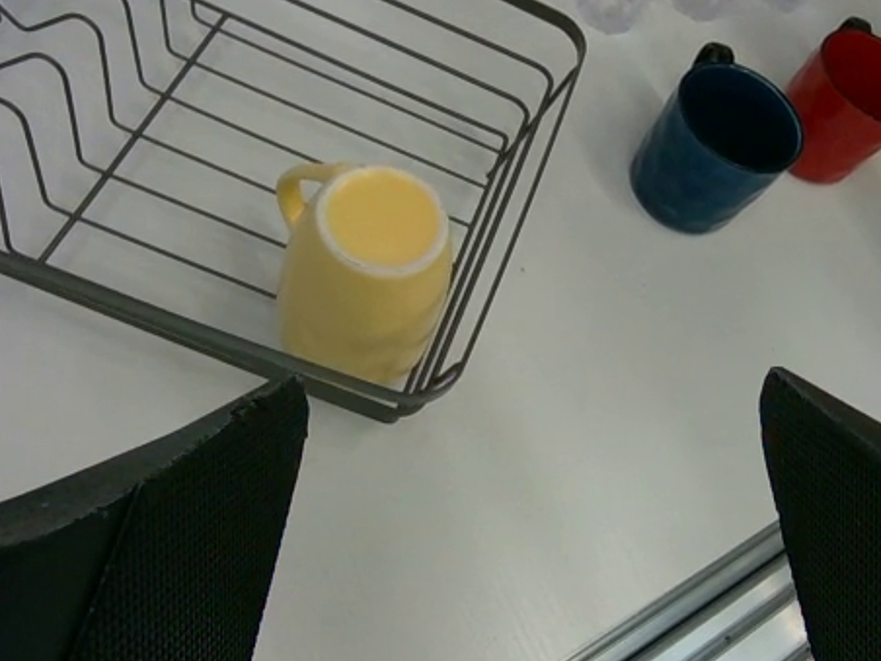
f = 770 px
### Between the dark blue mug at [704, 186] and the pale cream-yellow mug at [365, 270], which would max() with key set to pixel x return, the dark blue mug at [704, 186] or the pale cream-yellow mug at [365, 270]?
the dark blue mug

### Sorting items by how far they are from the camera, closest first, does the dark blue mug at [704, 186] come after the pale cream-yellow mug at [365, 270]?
yes

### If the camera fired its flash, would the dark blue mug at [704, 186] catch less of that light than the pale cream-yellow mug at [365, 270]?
yes

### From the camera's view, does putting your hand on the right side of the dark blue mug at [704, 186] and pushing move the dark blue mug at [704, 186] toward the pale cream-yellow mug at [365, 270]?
yes

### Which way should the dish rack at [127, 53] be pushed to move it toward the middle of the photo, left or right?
right

